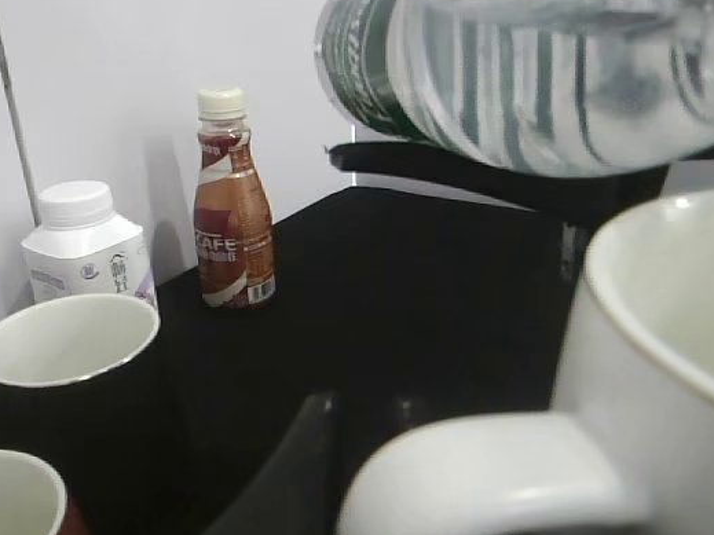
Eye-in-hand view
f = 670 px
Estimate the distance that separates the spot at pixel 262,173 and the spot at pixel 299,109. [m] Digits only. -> 0.084
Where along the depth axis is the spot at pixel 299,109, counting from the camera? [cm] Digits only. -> 67.8
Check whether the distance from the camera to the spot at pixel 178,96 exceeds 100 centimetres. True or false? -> False
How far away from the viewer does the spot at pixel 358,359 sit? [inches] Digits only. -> 17.7
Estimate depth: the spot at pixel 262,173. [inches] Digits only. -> 25.4
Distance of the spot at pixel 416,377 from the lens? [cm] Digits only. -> 43.1
